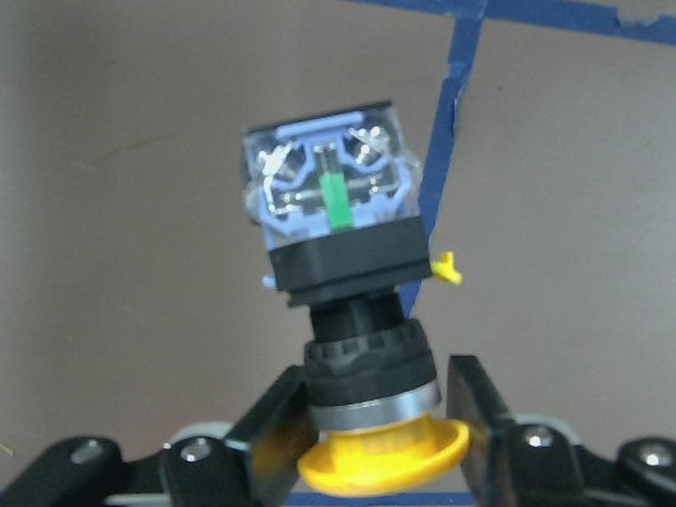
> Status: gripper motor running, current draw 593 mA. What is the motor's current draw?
593 mA
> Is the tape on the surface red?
No, the tape on the surface is blue.
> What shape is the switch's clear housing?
Roughly a rectangular block
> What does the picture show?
A black robotic gripper holds a push-button switch with a yellow cap and a clear contact block above a brownish-grey surface marked with blue tape.
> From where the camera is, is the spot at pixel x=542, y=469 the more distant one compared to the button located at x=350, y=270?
No
